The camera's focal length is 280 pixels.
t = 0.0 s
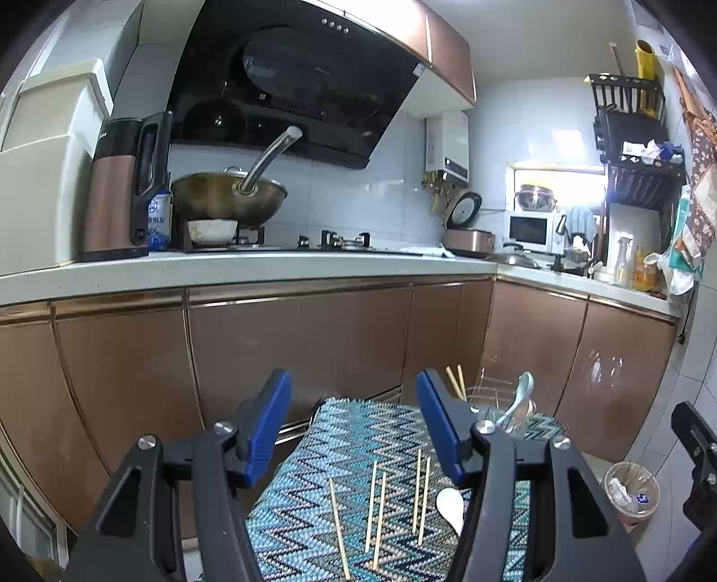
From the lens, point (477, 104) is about 59.5 inches away.
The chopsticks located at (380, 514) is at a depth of 12.4 inches.
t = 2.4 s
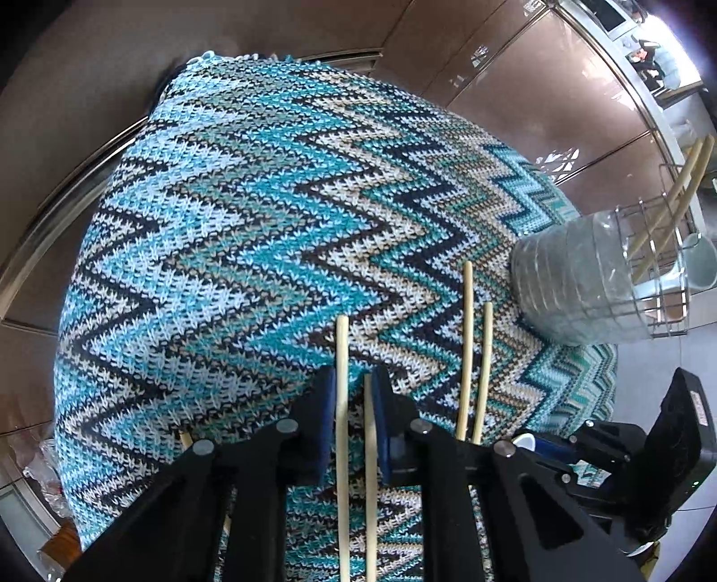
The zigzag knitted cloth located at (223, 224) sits 4.6 inches from the camera.
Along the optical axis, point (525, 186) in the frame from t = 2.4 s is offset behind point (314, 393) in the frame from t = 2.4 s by 4.8 inches.
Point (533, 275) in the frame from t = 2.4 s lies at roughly 6.3 inches from the camera.
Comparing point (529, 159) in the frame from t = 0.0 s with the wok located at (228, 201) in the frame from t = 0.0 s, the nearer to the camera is the wok located at (228, 201) in the frame from t = 0.0 s.
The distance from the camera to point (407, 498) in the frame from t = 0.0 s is 13.7 inches.
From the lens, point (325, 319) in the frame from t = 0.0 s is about 22.7 inches away.
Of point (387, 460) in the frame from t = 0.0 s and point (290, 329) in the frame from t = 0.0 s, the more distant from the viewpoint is point (290, 329) in the frame from t = 0.0 s.
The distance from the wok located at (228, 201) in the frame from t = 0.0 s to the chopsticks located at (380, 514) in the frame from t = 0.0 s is 26.4 inches.
